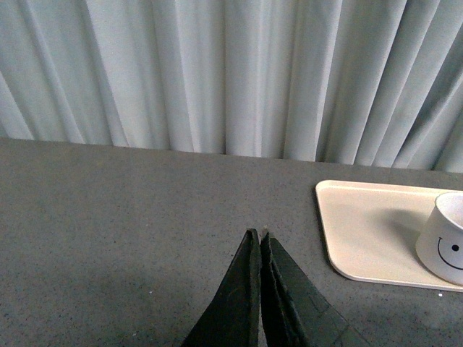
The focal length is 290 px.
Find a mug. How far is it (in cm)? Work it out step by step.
Position in the image: (439, 242)
Edge pixels: (439, 195), (439, 276)
Span in the image = 276 - 195 = 81 px
Physical span: about 10.3 cm
Depth = focal length * physical span / span in the image = 290 * 10.3 / 81 = 36.9 cm
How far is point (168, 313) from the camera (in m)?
0.320
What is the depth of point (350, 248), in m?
0.409
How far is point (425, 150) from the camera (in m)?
0.602
